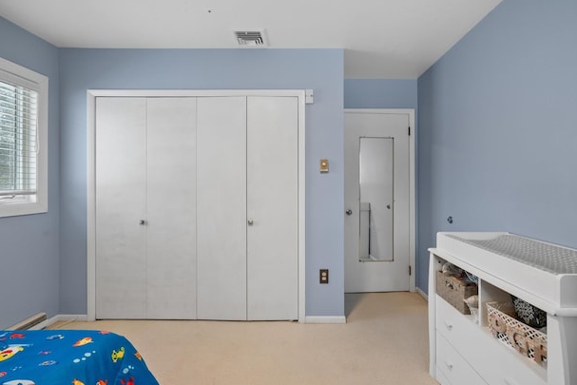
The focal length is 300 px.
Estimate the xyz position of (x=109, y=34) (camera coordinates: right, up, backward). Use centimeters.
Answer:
(-151, 134, -259)

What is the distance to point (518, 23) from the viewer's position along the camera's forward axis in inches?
73.5

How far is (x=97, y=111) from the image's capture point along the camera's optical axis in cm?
286

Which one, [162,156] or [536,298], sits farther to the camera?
[162,156]

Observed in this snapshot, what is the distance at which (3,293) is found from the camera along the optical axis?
2350 mm

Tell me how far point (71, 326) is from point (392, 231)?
337 centimetres

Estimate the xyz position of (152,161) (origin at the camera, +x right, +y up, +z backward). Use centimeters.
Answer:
(-126, 29, -284)

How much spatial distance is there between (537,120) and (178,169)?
8.87 ft

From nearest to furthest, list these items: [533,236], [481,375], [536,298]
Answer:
1. [536,298]
2. [481,375]
3. [533,236]

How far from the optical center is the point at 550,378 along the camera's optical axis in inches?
41.9

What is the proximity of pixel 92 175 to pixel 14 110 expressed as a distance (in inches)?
28.8

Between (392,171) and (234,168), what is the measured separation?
6.24 feet

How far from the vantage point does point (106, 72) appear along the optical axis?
9.36 feet

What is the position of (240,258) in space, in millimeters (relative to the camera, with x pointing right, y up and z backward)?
(-440, -611, -2831)

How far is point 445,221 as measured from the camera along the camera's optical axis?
9.41 feet

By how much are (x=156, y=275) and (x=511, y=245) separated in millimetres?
2781

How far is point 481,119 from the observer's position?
89.5 inches

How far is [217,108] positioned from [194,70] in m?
0.42

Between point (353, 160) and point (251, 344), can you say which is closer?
point (251, 344)

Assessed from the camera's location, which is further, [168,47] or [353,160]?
[353,160]

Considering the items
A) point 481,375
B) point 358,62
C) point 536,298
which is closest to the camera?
point 536,298

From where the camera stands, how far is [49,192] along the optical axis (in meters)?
2.77

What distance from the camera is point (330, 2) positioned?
82.8 inches
